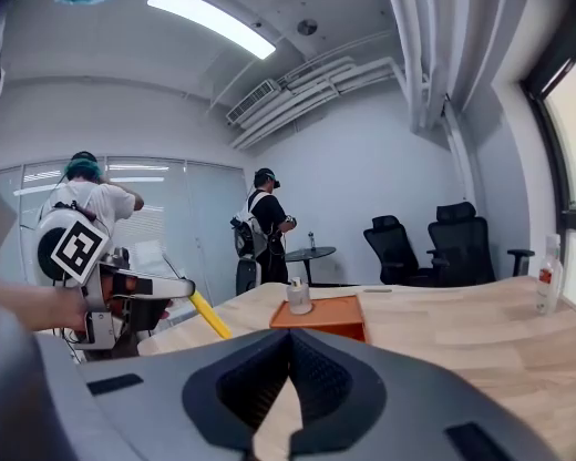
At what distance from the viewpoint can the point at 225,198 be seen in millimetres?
2646

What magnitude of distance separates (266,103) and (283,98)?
265mm

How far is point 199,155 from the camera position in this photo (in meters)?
2.35

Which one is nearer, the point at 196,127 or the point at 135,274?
the point at 135,274

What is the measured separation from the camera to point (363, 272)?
2165 millimetres

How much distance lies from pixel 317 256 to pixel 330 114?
2089 mm

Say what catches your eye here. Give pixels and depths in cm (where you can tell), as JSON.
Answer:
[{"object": "orange container", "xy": [319, 314], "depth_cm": 41.6}, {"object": "small bottle", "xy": [543, 277]}]

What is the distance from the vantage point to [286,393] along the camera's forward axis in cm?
24.5

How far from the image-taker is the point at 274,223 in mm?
1399

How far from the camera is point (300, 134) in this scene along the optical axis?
8.342 ft

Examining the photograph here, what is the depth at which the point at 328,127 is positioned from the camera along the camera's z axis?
2260 millimetres

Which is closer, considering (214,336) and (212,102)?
(214,336)

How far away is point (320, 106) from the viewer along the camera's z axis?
7.535ft

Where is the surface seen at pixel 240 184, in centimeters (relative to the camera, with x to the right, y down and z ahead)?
(-84.3, -83.5, 291.7)

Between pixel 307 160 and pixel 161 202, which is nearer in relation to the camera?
pixel 161 202

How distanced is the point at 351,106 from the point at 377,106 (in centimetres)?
35.9

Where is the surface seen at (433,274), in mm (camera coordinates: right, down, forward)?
(1338, 374, 1207)

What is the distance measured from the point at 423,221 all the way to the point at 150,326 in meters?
2.35
